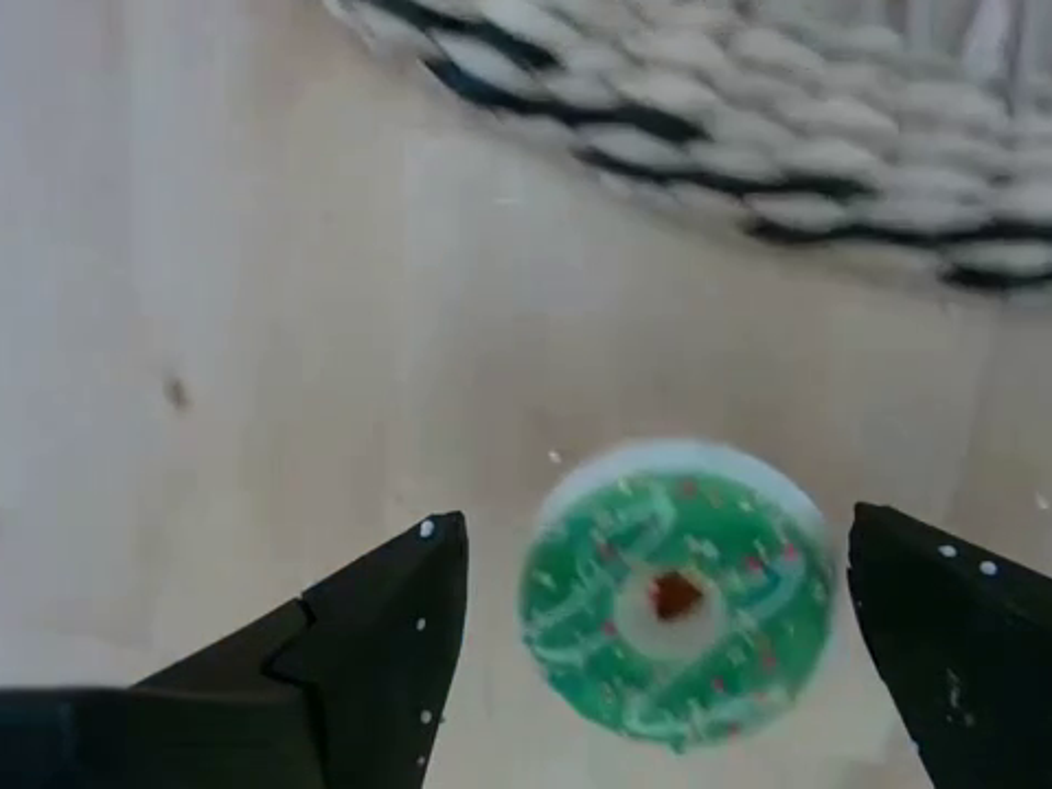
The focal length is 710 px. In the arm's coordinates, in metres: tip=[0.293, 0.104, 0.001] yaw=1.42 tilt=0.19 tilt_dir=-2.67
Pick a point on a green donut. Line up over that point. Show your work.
Green donut: at (680, 597)
Spot straight below the gripper: (654, 526)
Error right in the picture ≈ 0.003 m
Error up in the picture ≈ -0.009 m
Picture right, in the arm's axes = (cos(yaw), sin(yaw)) = (cos(1.42), sin(1.42)) = (0.150, 0.989)
Picture up, in the arm's axes = (-sin(yaw), cos(yaw)) = (-0.989, 0.150)
Move = error right × picture right + error up × picture up = 0.003 × (0.150, 0.989) + (-0.009) × (-0.989, 0.150) = (0.009, 0.002) m
Target = tip + move = (0.293, 0.104) + (0.009, 0.002) = (0.302, 0.106) m
Distance to move = √(0.009² + 0.002²) = 0.009 m
Lined up before the move (within 0.02 m)? 0.009 < 0.02, so yes
